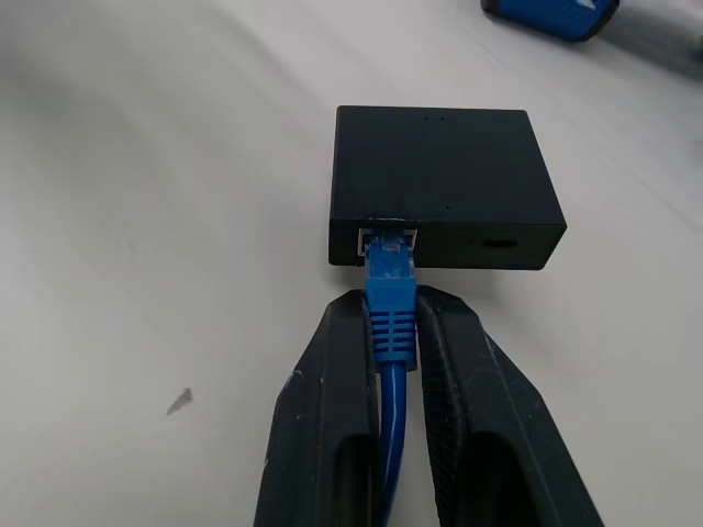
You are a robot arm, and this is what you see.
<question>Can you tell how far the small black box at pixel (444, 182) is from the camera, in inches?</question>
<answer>4.3 inches.</answer>
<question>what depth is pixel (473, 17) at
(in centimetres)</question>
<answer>29.3 centimetres.</answer>
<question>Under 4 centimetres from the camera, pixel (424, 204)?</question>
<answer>No.</answer>
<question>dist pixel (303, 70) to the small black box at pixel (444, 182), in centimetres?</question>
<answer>13.2 centimetres.</answer>
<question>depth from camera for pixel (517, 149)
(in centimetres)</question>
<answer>11.7 centimetres.</answer>
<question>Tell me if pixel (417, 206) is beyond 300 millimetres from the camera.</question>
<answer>No.</answer>
